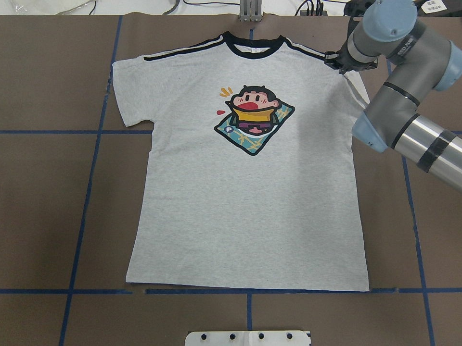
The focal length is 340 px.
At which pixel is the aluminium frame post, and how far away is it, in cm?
(250, 10), 99.2 cm
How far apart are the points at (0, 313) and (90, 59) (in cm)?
68.5
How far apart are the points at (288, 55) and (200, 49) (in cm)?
25.7
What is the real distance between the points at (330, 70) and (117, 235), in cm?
70.9
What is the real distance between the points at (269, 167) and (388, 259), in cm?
35.8
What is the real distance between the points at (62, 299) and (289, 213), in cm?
54.5
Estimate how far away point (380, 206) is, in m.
0.831
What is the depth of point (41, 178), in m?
0.846
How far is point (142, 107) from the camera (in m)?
0.921
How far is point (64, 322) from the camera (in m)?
0.730
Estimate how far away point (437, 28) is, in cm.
102.9
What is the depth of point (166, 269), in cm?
76.5
